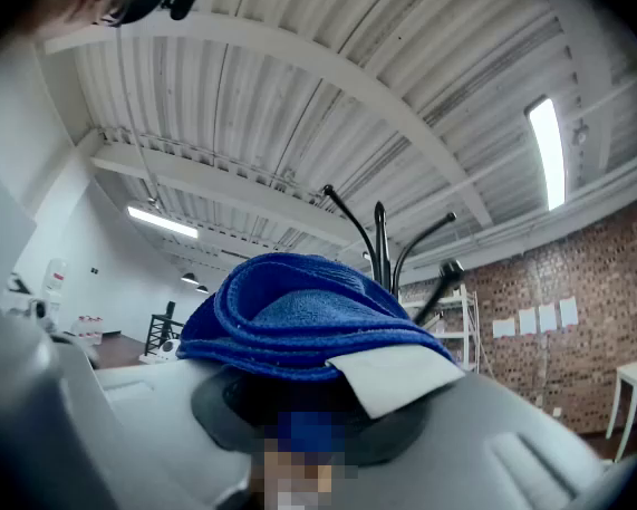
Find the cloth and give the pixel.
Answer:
(295, 320)

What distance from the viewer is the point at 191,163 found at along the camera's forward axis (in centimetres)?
151.8

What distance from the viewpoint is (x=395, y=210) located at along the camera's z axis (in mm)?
2026

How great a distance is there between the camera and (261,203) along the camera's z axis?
1.82 meters

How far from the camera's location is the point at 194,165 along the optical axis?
5.030 feet

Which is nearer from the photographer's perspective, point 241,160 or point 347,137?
point 347,137

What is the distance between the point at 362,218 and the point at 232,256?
286.9cm

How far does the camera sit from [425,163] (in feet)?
4.38

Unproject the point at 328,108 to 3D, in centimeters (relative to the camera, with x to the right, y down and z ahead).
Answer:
(7.9, -111.6, 105.3)

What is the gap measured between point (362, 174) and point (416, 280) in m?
2.10

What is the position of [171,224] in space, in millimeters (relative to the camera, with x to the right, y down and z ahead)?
(-1999, -419, 1841)

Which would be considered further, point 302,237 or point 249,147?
point 302,237

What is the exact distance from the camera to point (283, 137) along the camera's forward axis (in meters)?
1.32

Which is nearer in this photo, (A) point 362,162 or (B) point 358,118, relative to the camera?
(B) point 358,118

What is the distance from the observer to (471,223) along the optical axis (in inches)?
74.71

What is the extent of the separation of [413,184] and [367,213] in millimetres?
708

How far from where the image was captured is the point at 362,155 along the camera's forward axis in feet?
4.64

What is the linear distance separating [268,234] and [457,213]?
3.02 m
